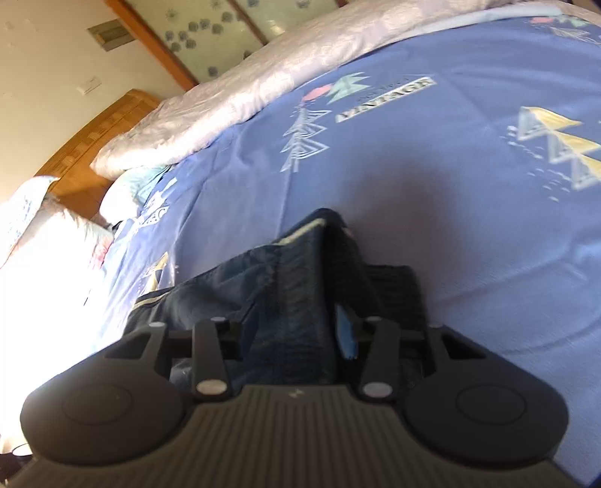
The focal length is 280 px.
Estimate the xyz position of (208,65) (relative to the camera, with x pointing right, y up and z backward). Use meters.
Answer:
(-0.685, 1.415, -1.858)

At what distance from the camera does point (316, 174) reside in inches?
15.04

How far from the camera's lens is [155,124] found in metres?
1.12

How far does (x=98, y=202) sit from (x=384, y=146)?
1.20 metres

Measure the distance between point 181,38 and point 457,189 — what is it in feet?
7.70

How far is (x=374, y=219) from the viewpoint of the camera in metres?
0.27

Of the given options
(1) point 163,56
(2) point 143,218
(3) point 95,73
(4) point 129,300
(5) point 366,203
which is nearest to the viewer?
(5) point 366,203

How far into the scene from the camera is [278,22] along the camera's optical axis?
5.152ft

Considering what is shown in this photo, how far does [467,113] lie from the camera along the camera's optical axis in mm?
282

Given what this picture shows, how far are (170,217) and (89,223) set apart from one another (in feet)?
1.39

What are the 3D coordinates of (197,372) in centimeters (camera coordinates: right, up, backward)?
(-2.5, -3.3, -6.3)

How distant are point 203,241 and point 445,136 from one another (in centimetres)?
38.8

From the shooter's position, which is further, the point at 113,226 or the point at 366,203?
the point at 113,226

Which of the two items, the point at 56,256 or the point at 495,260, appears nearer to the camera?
the point at 495,260

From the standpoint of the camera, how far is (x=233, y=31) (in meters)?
1.63

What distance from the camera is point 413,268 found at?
0.21 metres

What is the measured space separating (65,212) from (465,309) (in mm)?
1039

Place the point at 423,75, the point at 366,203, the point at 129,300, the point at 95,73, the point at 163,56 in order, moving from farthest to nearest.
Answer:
1. the point at 163,56
2. the point at 95,73
3. the point at 129,300
4. the point at 423,75
5. the point at 366,203

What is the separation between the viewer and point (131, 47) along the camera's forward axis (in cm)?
150.1

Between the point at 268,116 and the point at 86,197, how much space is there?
0.91 m

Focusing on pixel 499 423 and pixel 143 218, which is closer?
pixel 499 423

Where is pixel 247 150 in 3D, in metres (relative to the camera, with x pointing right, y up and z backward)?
(-0.104, 0.205, -0.594)

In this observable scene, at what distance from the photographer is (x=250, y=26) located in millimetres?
1600
